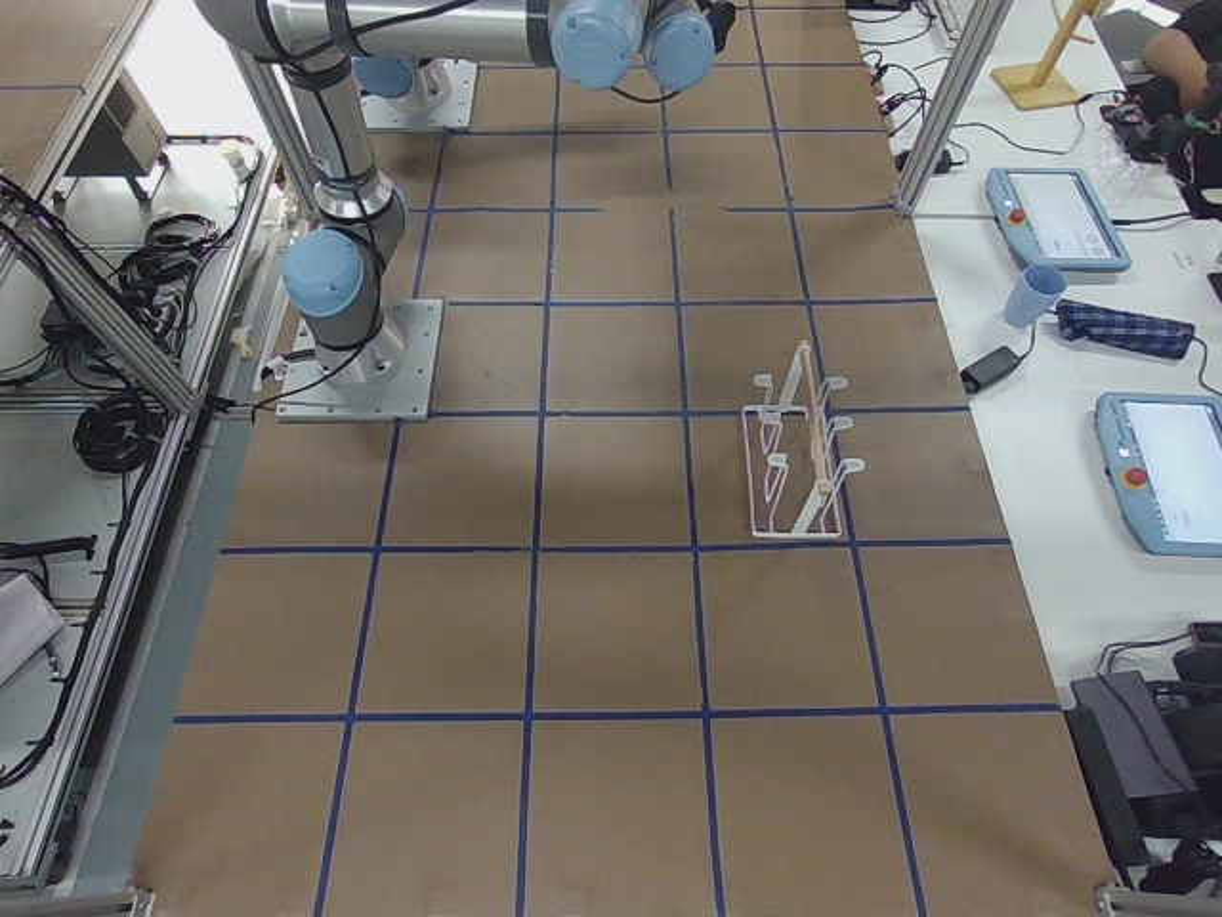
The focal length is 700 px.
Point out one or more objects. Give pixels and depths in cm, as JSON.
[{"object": "aluminium frame post", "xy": [967, 67], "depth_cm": 114.1}, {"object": "wooden stand", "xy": [1035, 85], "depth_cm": 171.1}, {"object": "blue plaid cloth", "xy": [1077, 319], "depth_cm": 133.2}, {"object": "black power adapter", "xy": [974, 375], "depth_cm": 127.4}, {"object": "white wire cup rack", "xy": [795, 476], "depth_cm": 111.7}, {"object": "blue cup on desk", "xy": [1035, 287], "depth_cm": 129.5}]
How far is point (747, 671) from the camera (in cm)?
97.2
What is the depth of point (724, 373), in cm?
122.2
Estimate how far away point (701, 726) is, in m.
0.937
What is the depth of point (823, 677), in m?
0.967
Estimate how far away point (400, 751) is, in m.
0.925
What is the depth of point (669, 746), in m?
0.927
